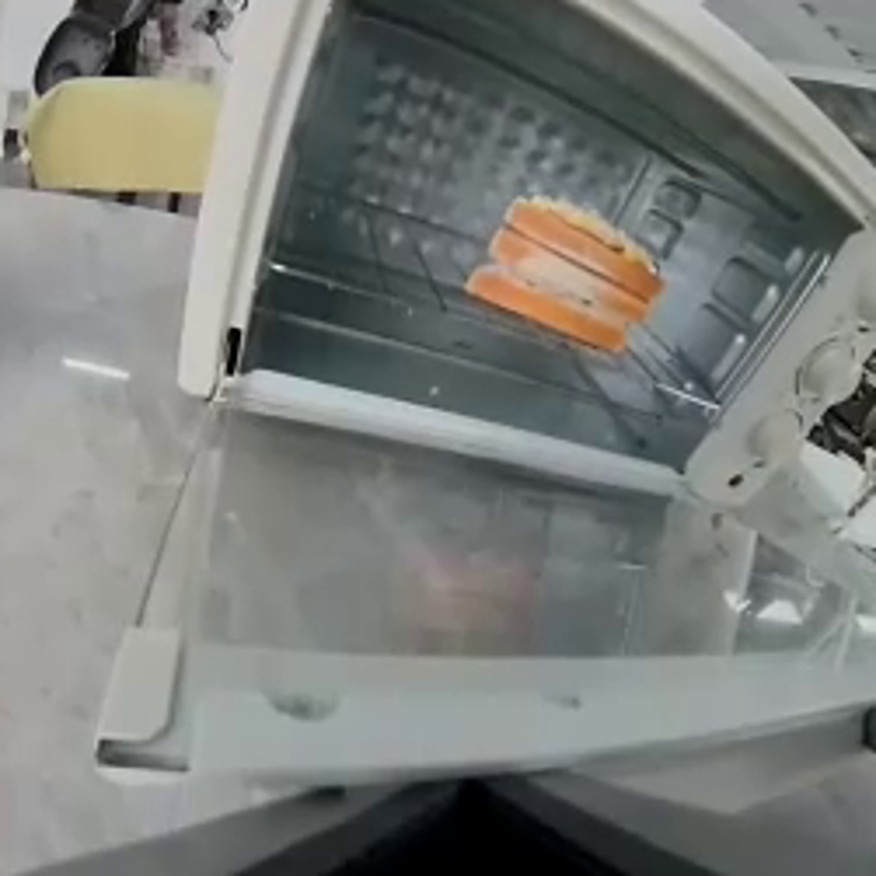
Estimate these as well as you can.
Q1. Tell me how wide the orange bun at pixel column 560, row 273 is. (in mm) Format: JSON
A1. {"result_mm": 73}

Q2. Please tell me the depth of the orange bun at pixel column 560, row 273 as seen from the camera. (in mm) Format: JSON
A2. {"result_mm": 293}

